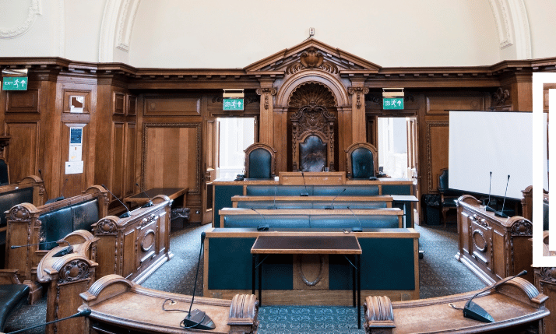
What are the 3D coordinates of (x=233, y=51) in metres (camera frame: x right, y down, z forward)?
(-0.95, -2.52, 9.20)

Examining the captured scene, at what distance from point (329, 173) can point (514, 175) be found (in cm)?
299

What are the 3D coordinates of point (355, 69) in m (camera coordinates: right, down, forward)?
(1.63, -2.03, 8.50)

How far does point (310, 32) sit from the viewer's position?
353 inches

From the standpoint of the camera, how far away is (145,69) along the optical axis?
902 centimetres

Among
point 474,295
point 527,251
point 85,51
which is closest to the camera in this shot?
point 474,295

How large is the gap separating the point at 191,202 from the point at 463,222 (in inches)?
230

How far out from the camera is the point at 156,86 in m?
9.08

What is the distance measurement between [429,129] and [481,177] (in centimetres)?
337

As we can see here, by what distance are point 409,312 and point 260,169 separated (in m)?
5.73

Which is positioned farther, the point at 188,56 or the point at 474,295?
the point at 188,56

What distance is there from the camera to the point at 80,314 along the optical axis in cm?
235

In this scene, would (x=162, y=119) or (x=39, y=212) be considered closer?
(x=39, y=212)

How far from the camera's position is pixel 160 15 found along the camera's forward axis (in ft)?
30.2

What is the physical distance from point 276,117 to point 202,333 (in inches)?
267

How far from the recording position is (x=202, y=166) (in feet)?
30.7

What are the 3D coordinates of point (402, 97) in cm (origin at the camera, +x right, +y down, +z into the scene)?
(264, -147, 855)

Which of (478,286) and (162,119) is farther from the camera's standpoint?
(162,119)

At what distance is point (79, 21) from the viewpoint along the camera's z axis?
802 centimetres

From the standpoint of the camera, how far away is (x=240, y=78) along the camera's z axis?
8.99 m

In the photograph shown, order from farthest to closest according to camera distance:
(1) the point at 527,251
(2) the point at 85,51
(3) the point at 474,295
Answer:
1. (2) the point at 85,51
2. (1) the point at 527,251
3. (3) the point at 474,295

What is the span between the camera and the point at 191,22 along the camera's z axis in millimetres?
9215

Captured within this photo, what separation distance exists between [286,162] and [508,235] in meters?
5.37
